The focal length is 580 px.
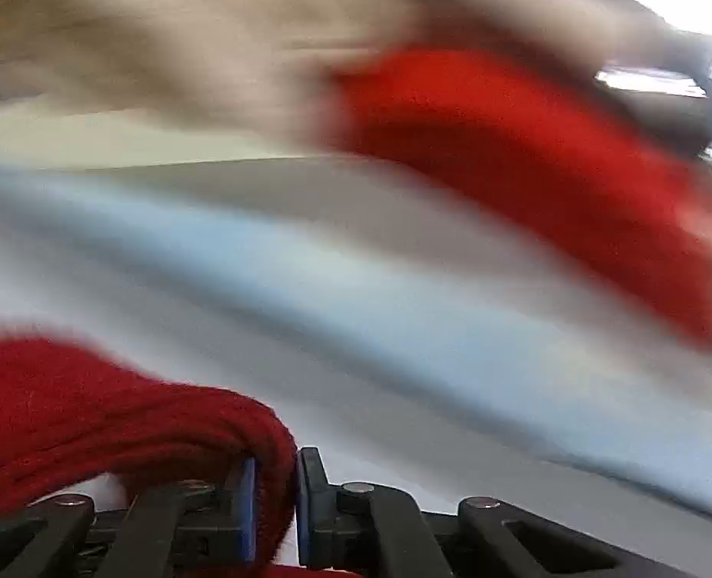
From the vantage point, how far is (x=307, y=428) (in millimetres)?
397

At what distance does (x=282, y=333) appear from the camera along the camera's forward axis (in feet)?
1.573

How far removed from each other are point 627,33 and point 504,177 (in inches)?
10.24

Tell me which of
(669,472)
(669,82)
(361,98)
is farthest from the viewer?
(669,82)

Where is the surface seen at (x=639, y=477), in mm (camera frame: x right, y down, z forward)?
(282, 177, 489)

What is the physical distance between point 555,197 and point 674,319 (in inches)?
8.27

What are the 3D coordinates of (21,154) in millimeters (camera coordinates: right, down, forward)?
(-342, -146, 512)

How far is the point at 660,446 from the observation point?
52.6 cm

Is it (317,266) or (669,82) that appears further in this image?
(669,82)

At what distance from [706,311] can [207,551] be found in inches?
26.02

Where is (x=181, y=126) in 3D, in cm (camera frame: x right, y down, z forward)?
(-17.6, -17.0, 55.7)

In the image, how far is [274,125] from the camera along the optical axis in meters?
0.584

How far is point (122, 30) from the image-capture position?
0.605 metres

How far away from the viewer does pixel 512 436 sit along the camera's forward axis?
48.3 cm

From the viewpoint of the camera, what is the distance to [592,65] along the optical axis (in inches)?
24.08

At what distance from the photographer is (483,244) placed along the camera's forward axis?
59.5 centimetres

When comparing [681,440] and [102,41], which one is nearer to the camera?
[681,440]

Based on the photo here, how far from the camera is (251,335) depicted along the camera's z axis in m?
0.461

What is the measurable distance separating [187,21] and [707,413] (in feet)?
2.529

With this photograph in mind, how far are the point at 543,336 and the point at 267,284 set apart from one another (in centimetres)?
30.2

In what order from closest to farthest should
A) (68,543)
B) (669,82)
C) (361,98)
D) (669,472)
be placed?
(68,543) → (669,472) → (361,98) → (669,82)

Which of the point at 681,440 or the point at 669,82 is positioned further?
the point at 669,82

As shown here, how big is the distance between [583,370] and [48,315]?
1.711ft
